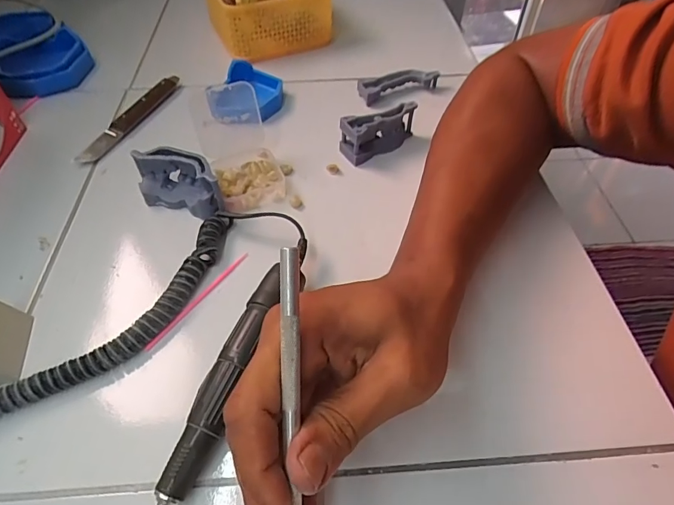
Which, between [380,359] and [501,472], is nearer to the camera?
[380,359]

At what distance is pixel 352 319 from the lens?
20.2 cm

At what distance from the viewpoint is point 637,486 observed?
233 millimetres

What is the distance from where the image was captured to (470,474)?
23.7 centimetres

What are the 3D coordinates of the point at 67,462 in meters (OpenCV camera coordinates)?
(-0.149, 0.116, 0.241)

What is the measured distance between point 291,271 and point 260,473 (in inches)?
3.16

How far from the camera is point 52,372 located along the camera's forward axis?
258 millimetres

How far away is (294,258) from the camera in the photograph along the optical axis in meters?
0.18

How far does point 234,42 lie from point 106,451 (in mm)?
427

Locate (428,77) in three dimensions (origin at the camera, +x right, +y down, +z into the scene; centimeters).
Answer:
(9.7, -18.6, 46.6)

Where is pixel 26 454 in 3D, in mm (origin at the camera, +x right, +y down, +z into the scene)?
(-173, 113, 243)

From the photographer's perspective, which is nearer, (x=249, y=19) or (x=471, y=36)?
(x=249, y=19)

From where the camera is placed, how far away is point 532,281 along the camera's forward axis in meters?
0.32

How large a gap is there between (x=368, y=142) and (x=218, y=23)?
0.24 meters

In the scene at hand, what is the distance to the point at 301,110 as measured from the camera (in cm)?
46.1

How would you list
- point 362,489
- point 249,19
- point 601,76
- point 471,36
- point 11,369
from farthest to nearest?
point 471,36 > point 249,19 > point 601,76 > point 11,369 > point 362,489

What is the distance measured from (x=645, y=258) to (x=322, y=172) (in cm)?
121.5

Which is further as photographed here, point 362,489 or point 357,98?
point 357,98

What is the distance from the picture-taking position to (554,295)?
0.32m

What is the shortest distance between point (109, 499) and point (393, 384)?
166 millimetres

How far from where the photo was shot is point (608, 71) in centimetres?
28.7

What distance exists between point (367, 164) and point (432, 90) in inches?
5.70

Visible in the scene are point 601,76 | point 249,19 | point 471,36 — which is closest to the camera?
point 601,76
